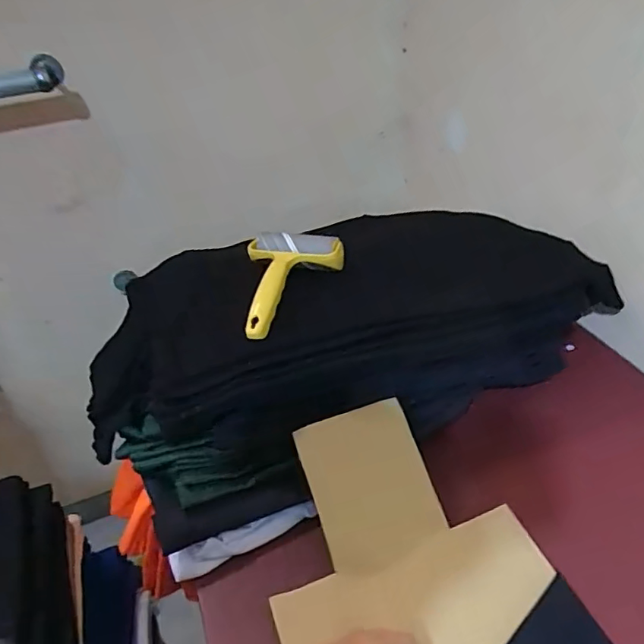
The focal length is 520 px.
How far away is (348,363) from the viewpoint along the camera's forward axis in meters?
0.564

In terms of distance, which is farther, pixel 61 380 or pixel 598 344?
pixel 61 380

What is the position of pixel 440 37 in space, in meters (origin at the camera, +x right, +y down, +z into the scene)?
(0.240, -0.578, 1.051)

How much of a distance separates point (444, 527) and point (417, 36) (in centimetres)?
95.3

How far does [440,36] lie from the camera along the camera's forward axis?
1.061 meters

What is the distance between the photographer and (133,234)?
114.1 cm

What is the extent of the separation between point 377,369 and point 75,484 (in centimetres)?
102.2

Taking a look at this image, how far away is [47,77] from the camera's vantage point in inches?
36.01

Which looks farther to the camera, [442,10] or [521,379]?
[442,10]

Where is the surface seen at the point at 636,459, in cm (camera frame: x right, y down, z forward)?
(36.5, 16.0, 60.2)

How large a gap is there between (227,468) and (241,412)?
6.2 cm

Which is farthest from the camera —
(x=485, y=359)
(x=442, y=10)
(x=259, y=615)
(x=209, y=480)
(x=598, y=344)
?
(x=442, y=10)

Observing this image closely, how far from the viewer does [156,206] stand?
1107 millimetres

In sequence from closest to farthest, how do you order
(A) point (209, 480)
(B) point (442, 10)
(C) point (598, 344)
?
1. (A) point (209, 480)
2. (C) point (598, 344)
3. (B) point (442, 10)

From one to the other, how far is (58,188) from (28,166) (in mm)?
64

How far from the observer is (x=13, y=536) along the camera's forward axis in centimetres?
63.8

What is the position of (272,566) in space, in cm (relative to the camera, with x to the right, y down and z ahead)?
(-5.2, 25.4, 53.9)

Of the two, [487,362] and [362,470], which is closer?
[362,470]

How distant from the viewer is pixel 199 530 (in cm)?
53.5

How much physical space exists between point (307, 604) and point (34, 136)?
0.937 m

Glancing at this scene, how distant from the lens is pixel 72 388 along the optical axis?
122.1 centimetres

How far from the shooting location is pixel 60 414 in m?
1.233

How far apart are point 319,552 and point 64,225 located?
91.6 centimetres
